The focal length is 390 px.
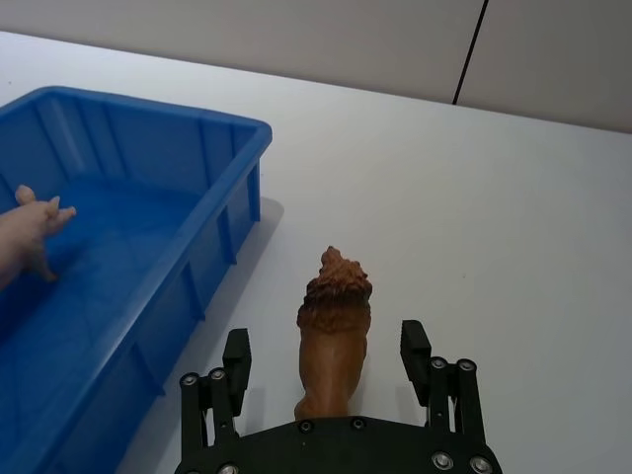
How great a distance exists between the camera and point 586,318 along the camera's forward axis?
0.821ft

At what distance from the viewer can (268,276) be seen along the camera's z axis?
10.27 inches

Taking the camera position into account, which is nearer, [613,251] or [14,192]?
[14,192]

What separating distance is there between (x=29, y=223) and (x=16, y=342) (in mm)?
66

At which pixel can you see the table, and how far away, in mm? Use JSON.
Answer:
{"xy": [513, 216], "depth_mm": 322}

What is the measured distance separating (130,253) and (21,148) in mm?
106

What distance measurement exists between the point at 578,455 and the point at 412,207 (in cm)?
19.4

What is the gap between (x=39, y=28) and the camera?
1.754ft

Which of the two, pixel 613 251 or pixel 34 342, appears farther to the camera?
pixel 613 251

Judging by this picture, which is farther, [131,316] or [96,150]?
[96,150]

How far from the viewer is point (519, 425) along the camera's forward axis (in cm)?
19.9

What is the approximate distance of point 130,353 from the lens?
0.16 metres

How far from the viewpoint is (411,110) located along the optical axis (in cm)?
44.6

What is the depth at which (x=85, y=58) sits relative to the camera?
49.6 cm

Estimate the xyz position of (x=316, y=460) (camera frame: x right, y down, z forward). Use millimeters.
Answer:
(0, 58, 101)

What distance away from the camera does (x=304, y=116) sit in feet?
1.39

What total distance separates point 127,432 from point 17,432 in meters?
0.06

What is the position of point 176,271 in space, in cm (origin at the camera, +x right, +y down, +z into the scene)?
(-6.1, 1.5, 17.1)
